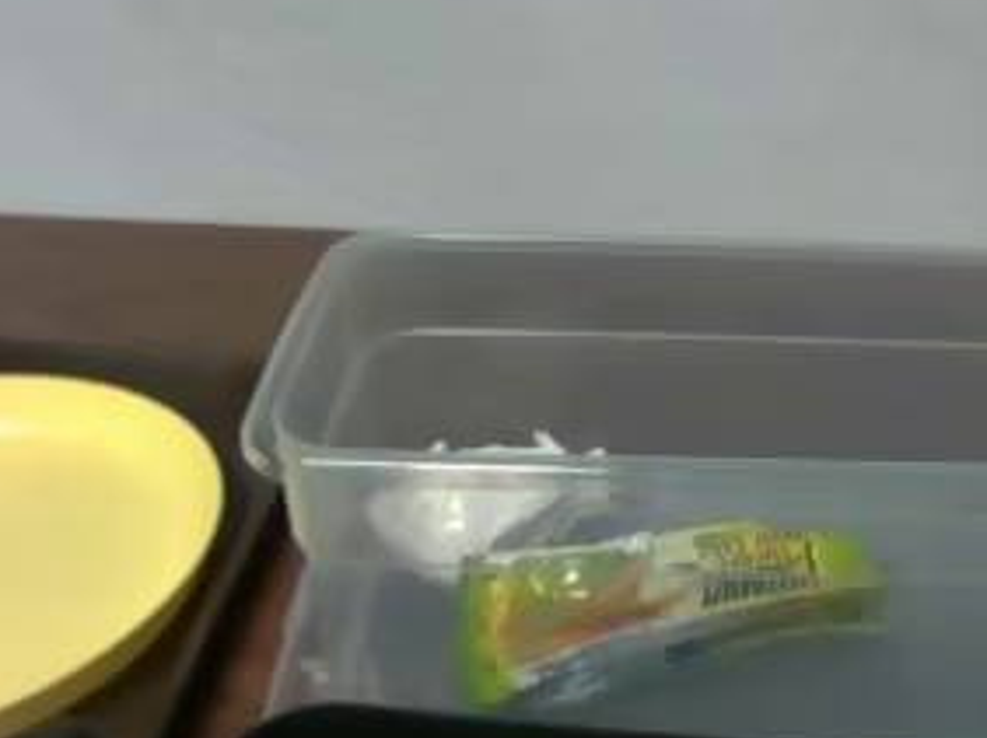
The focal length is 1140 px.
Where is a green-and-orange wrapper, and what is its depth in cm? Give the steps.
Position in the image: (673, 606)
Edges: (465, 634), (881, 578)
Apparent span = √((881 − 465)² + (634 − 578)²) = 420 px
Real span ≈ 11.5 cm
Distance = focal length × real span ÷ apparent span = 1140 × 11.5 ÷ 420 = 31.2 cm
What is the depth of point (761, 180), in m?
0.596
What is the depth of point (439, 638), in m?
0.317
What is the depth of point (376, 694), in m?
0.312
